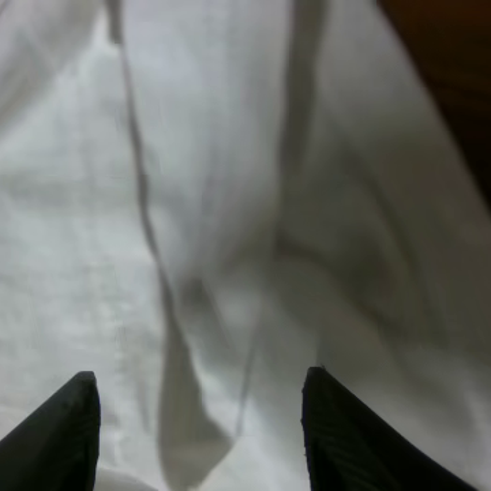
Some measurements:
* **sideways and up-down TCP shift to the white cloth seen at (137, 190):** Left: 1.7 centimetres / up: 3.4 centimetres.
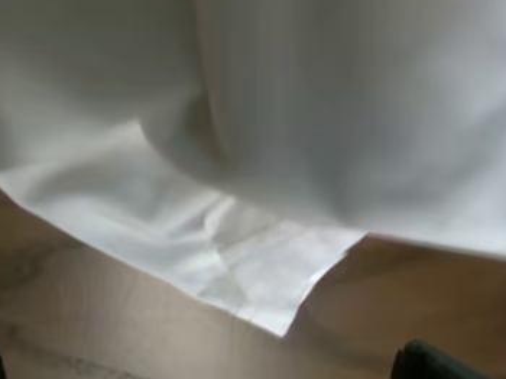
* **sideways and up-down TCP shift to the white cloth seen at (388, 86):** Right: 6.1 centimetres / up: 3.9 centimetres.
